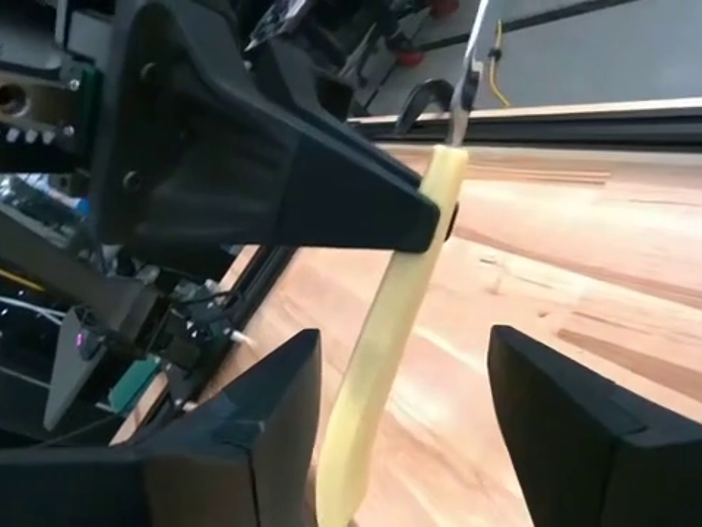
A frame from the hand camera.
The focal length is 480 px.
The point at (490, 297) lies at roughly 34.7 cm from the camera.
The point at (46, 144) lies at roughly 11.0 cm from the camera.
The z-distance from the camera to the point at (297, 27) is 226.4 cm.
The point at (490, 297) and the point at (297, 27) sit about 226.7 cm from each other.
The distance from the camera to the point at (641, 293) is 26.7 cm.
